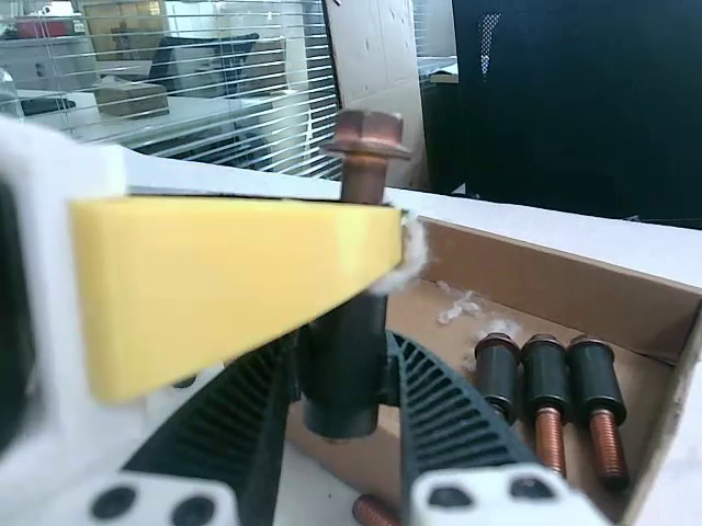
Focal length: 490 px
How far back from the lens is the sleeve @ x=342, y=386? (Unit: inches)
It's roughly 4.5 inches from the lens.

Give me the range from the camera to pixel x=157, y=24. (Unit: inches)
41.5 inches or so.

For pixel x=313, y=419 and pixel x=121, y=500, how much farther from the camera is the first? (Unit: inches)
Something like 1.8 inches.

How far away does pixel x=587, y=240 sit from the point where this was shot? (Unit: inches)
Maybe 15.3 inches.

